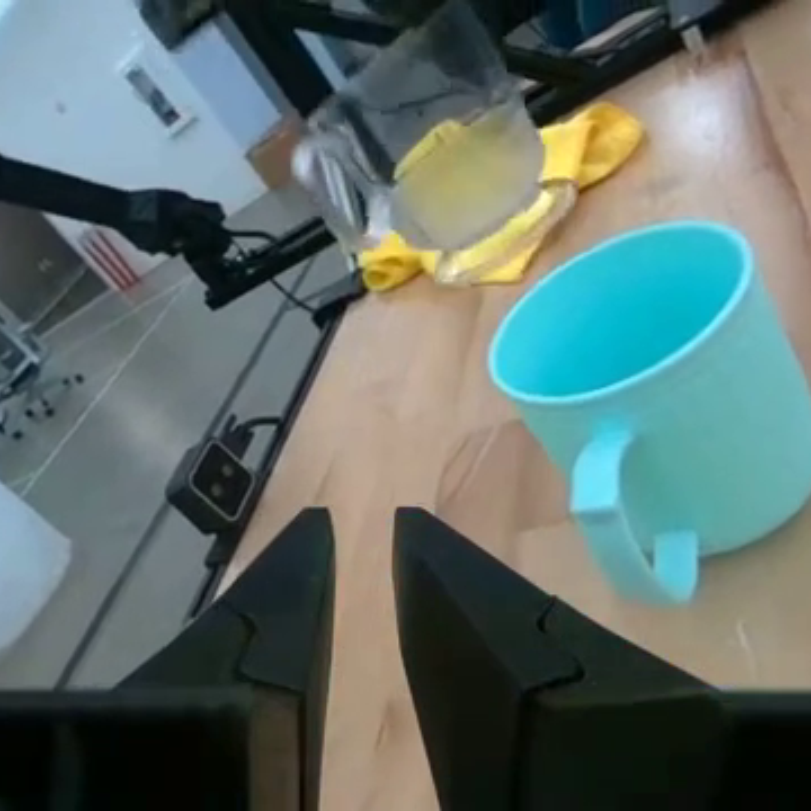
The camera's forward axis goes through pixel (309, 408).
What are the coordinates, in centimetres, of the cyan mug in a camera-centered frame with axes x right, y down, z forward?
12.5, 2.3, 22.5

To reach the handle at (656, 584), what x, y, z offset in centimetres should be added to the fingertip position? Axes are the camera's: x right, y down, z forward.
9.6, 3.4, 10.9

